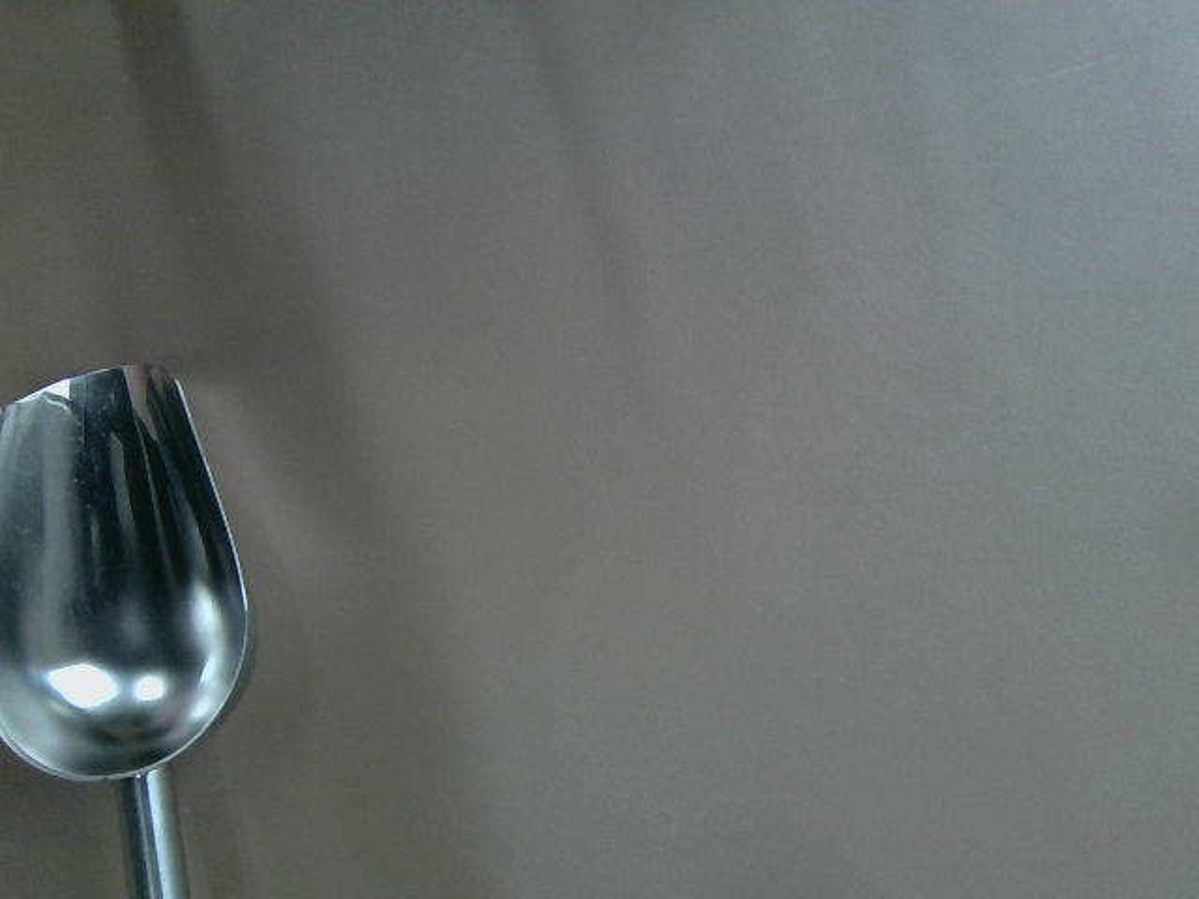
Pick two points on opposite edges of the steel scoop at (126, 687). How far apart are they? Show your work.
Actual size ~ 17.2 cm
Edge pixels: (126, 368), (126, 862)
Apparent size = 862 - 368 = 494 px
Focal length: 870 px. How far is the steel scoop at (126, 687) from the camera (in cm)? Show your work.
Depth = focal length * actual size / apparent size = 870 * 17.2 / 494 = 30.3 cm
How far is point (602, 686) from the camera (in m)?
0.337
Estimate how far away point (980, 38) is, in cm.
33.3
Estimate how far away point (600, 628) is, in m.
0.336
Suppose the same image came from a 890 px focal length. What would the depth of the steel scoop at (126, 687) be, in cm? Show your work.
Depth = focal length * actual size / apparent size = 890 * 17.2 / 494 = 31.0 cm
